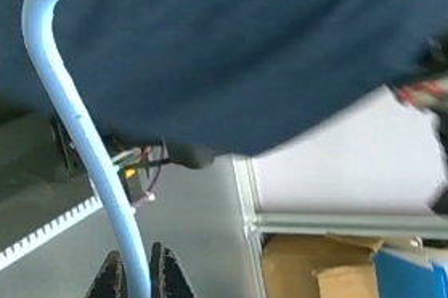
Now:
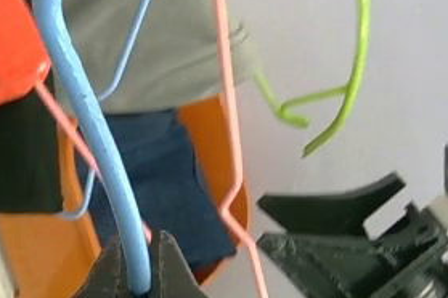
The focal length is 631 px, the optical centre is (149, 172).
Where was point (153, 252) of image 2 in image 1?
on the gripper
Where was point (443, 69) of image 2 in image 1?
out of view
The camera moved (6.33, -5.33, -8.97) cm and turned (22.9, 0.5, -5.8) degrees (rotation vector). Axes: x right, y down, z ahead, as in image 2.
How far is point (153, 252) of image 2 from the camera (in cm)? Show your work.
In image 1: it moves with the camera, so can't triangulate
Depth by eye ≈ 13.3 cm
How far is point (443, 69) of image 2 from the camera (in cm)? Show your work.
In image 1: out of view, so can't triangulate
Depth by eye ≈ 83.4 cm
